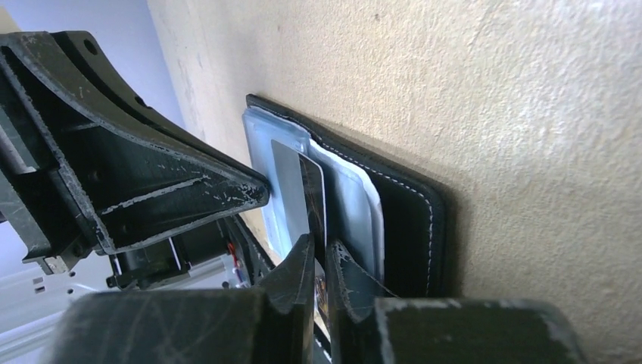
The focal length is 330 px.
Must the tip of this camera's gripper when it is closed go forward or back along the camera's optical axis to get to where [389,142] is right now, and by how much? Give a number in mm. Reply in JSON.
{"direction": "back", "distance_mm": 47}

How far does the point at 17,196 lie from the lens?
130mm

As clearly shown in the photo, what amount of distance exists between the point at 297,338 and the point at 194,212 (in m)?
0.143

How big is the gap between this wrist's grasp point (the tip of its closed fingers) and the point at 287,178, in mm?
37

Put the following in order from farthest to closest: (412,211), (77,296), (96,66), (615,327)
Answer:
(77,296) > (96,66) > (412,211) > (615,327)

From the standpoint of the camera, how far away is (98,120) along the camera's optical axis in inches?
5.39

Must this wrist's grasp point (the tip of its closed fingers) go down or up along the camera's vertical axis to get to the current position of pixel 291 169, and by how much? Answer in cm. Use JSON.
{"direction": "up", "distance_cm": 3.4}

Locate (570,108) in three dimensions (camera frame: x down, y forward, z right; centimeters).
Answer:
(-1.3, 5.5, 4.1)

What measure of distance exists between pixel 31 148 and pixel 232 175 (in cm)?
8.0

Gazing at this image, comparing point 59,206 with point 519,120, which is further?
point 59,206

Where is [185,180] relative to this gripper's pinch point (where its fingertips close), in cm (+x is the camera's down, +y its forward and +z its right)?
(-2.9, 1.6, -6.9)

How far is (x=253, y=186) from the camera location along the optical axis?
0.570 feet

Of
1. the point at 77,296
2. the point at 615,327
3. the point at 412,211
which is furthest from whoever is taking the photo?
the point at 77,296

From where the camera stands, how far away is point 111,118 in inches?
5.58

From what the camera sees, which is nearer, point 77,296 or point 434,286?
point 434,286

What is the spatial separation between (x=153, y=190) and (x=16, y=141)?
5.3cm

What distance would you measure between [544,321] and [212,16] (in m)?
0.259

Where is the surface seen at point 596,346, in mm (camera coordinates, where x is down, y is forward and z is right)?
(32, 64, 53)

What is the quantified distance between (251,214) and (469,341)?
318 millimetres

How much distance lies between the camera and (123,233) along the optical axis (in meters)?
0.164

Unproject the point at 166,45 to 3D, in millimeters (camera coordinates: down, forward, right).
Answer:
(-219, 507, -251)

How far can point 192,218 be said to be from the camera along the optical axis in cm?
17.2

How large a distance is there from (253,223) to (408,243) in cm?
26.2

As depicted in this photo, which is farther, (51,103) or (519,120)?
(51,103)

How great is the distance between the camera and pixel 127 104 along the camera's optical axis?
159mm

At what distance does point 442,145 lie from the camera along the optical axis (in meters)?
0.083

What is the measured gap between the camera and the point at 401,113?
9.2cm
